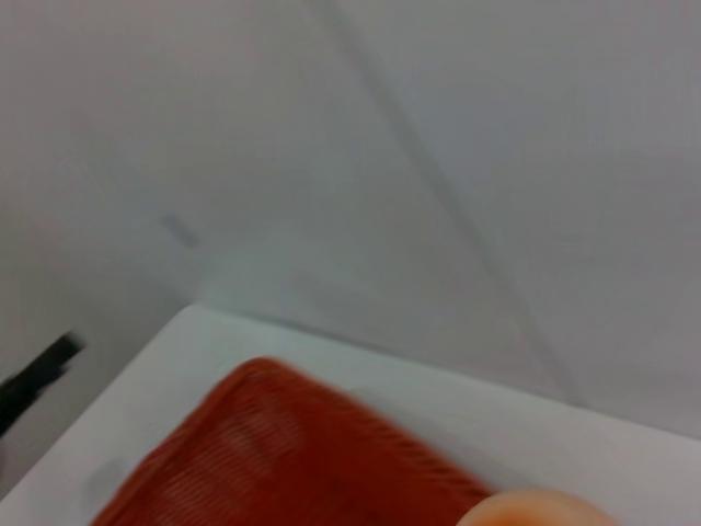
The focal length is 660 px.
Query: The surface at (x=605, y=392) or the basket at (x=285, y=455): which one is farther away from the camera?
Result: The basket at (x=285, y=455)
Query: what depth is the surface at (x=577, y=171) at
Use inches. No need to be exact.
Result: 13 in
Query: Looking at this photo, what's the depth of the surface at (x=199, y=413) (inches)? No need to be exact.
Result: 21 in
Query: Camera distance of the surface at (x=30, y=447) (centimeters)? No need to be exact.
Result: 118 cm
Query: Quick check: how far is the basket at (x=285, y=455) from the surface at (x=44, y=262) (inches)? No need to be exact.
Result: 31 in
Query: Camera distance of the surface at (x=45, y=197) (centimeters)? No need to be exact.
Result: 92 cm
